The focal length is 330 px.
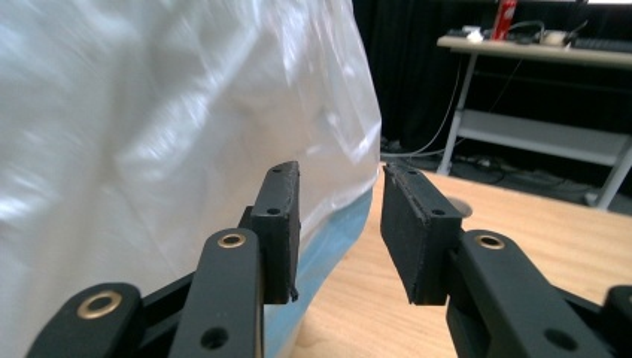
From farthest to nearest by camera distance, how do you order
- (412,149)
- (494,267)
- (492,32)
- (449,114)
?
1. (412,149)
2. (449,114)
3. (492,32)
4. (494,267)

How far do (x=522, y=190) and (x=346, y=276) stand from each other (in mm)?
1714

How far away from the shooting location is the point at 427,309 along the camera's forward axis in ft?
0.908

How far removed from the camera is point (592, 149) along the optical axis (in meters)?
1.479

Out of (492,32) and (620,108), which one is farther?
(620,108)

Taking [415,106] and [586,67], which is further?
[415,106]

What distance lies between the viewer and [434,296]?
81mm

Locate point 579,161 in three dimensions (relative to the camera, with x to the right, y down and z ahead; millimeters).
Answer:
(1369, -88, 1669)

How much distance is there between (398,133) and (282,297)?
6.974ft

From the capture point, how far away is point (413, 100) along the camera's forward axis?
195.1 centimetres

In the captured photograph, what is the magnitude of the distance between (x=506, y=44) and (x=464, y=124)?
21.30 inches

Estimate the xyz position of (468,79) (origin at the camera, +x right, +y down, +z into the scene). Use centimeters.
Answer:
(74.0, -47.8, 155.6)

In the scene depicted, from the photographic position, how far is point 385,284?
30.0cm

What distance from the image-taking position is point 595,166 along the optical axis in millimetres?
1632

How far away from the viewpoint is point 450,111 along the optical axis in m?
1.824

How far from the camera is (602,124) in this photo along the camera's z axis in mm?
1447

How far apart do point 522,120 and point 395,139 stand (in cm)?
74.3

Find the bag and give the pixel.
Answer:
(172, 112)
